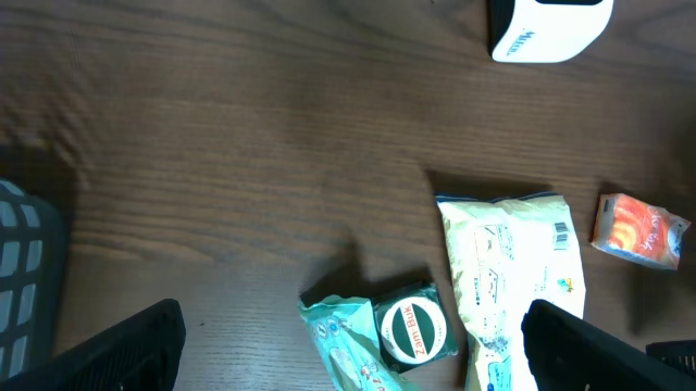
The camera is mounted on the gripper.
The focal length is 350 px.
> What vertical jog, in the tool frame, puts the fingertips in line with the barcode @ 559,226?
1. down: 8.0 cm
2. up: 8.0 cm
1
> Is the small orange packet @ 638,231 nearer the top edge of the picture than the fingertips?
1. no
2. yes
2
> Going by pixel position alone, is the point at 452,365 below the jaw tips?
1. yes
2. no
1
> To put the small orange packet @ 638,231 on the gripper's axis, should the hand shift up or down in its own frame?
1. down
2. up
1
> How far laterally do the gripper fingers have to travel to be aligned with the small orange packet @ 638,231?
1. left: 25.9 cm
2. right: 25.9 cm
2
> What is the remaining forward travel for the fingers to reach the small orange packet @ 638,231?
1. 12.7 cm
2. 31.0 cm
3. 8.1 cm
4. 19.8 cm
4
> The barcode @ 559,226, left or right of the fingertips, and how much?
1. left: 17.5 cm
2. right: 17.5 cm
2
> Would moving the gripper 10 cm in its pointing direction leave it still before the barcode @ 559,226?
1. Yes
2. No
1
